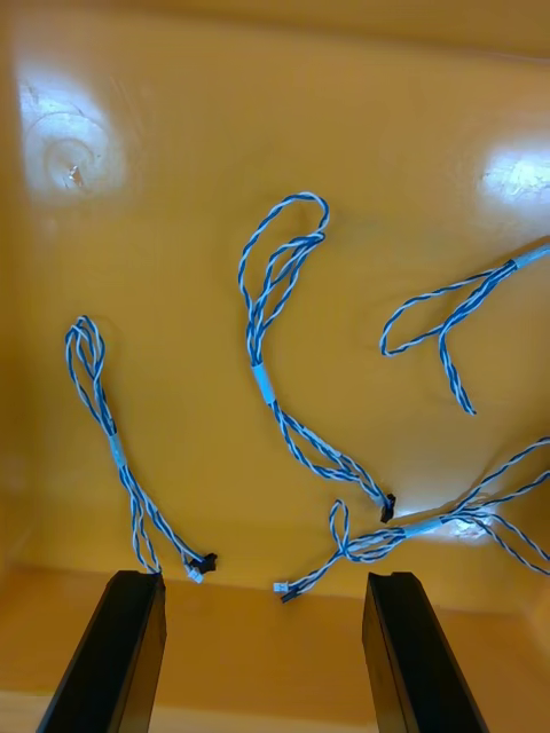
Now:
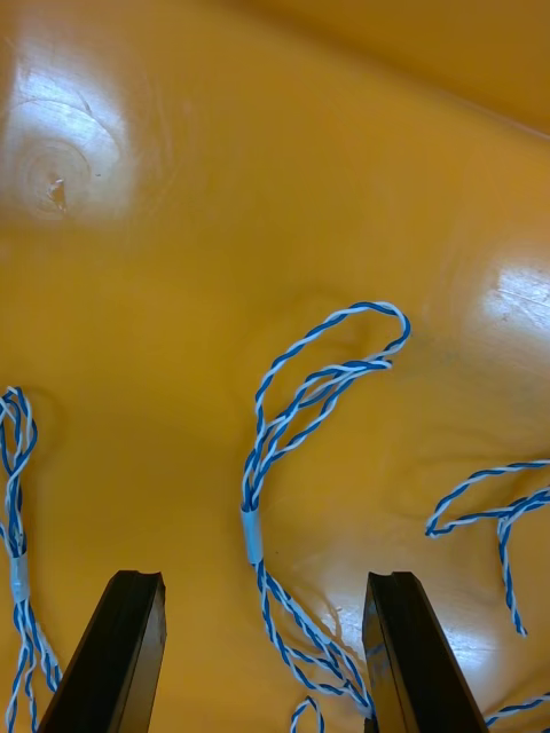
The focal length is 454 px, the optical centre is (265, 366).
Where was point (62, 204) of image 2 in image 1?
[81, 183]
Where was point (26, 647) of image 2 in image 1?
[134, 499]
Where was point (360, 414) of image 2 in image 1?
[317, 279]
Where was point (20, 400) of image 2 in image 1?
[88, 324]
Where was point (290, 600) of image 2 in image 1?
[304, 429]
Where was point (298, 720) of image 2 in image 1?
[334, 519]
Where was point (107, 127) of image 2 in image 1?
[96, 122]
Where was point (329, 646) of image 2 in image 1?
[341, 458]
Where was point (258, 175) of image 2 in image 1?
[203, 127]
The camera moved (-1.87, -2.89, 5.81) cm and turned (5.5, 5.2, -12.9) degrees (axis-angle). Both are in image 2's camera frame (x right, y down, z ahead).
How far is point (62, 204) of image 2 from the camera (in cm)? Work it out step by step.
Same point in image 1: (81, 183)
Lens distortion: small
Without the rotation = (81, 183) rotated by (-5.5, -5.2, 12.9) degrees = (81, 185)
Disparity in x = 81 - 62 = 19 px
Pixels from centre = 81 - 265 = -184 px
Depth = (focal length * move right - pixels from centre * move ahead) / disparity = (454 * (-1.87) - (-184) * 5.81) / 19 = (-848.98 - (-1069.04)) / 19 = 220.06 / 19 = 11.6 cm
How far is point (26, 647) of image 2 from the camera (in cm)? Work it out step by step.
Same point in image 1: (134, 499)
Lens distortion: too large to triangulate
Depth by eye ~ 15.7 cm
